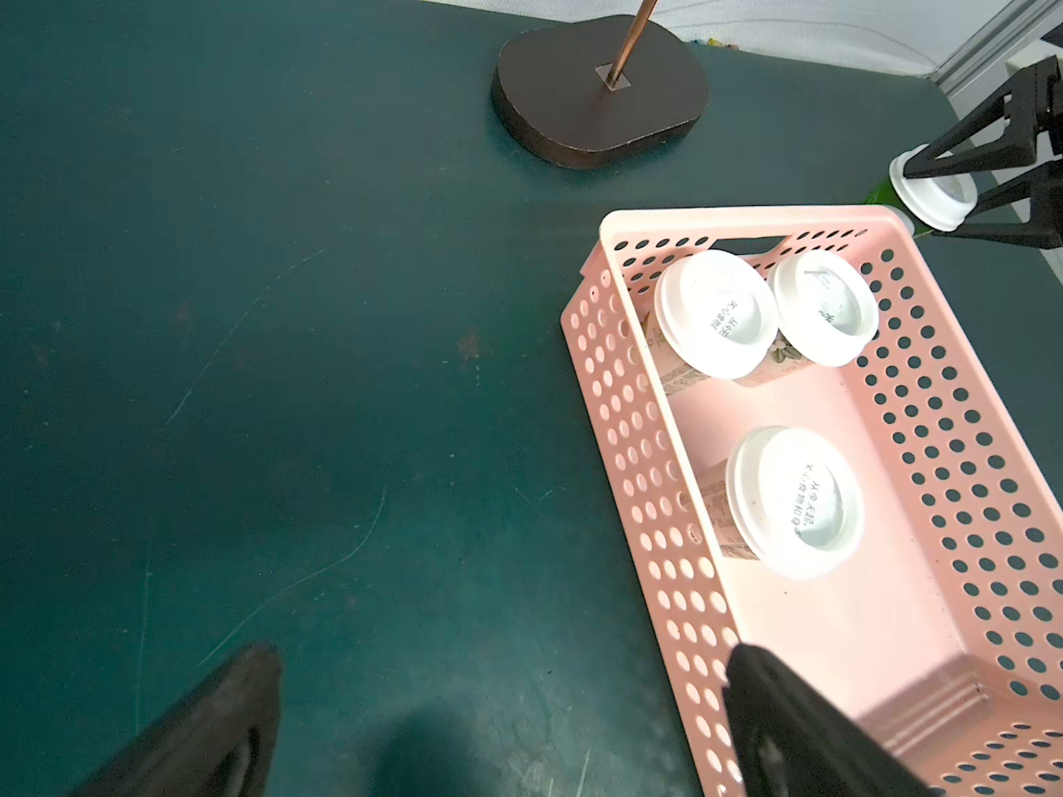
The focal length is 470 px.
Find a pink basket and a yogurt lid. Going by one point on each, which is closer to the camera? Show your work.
Pink basket: at (963, 640), depth ≈ 32.5 cm
Yogurt lid: at (827, 305), depth ≈ 28.8 cm
Comparison: 28.8 < 32.5
Answer: yogurt lid
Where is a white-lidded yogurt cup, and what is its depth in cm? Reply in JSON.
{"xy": [785, 509], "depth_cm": 23.5}
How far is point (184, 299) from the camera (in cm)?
25.8
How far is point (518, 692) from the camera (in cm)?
24.1
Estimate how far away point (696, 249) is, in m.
0.292
